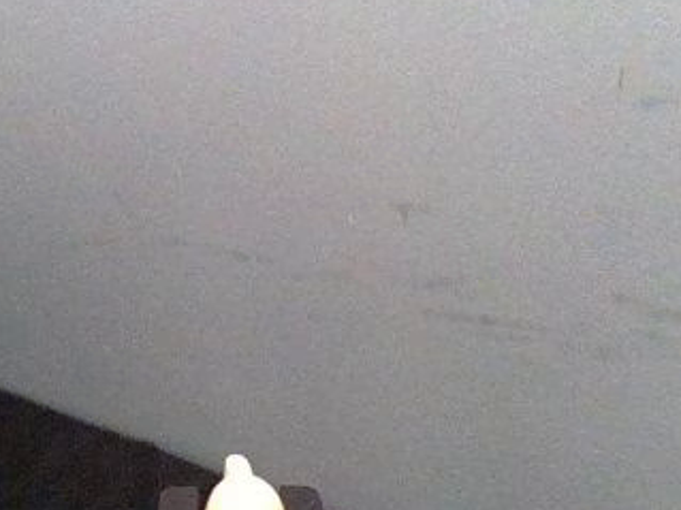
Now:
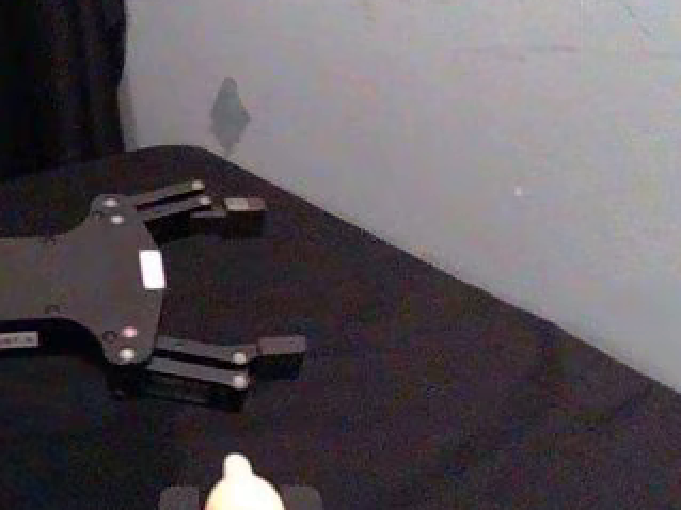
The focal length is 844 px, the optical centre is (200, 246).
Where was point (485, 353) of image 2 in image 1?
[100, 485]
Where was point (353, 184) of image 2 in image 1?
[2, 358]
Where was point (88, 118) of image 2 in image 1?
out of view
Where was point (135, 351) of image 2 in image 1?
out of view
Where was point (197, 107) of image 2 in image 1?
out of view
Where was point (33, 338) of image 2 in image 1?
out of view
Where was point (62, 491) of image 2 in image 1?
out of view
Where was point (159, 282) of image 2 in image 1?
out of view
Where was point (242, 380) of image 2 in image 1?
out of view
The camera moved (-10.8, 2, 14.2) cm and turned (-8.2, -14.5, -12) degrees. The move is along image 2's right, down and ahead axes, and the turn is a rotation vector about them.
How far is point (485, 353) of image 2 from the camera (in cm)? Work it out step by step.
Match in image 1: (100, 485)
Lens distortion: small
Corrected for the turn = (100, 485) rotated by (8.2, 14.5, 12) degrees = (280, 355)
Disparity in x = 280 - 485 = -205 px
Pixels from centre = 280 - 200 = 80 px
Depth = (focal length × move right - pixels from centre × move ahead) / disparity = (844 × (-10.8) - 80 × 14.2) / (-205) = (-9115.2 - 1136) / (-205) = -10251.2 / (-205) = 50.0 cm
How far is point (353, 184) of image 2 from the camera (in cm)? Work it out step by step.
Match in image 1: (2, 358)
Lens distortion: small
Corrected for the turn = (2, 358) rotated by (8.2, 14.5, 12) degrees = (213, 215)
Disparity in x = 213 - 353 = -140 px
Pixels from centre = 213 - 200 = 13 px
Depth = (focal length × move right - pixels from centre × move ahead) / disparity = (844 × (-10.8) - 13 × 14.2) / (-140) = (-9115.2 - 184.6) / (-140) = -9299.8 / (-140) = 66.4 cm
